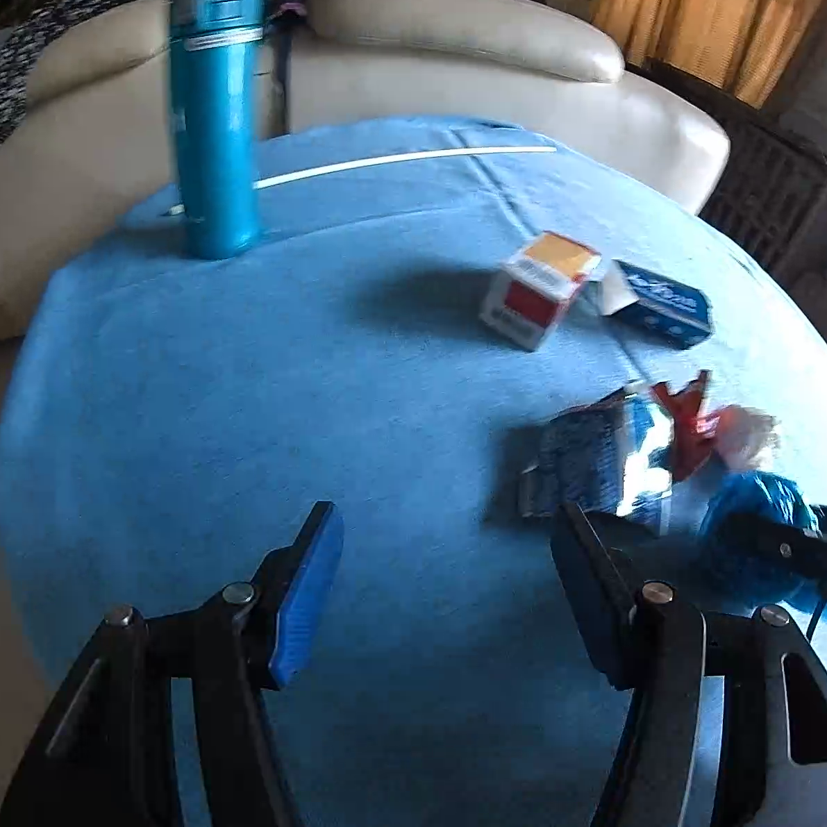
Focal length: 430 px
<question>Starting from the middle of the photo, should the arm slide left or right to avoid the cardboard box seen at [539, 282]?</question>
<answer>left</answer>
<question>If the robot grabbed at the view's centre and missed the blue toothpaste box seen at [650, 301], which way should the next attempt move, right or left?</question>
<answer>right</answer>
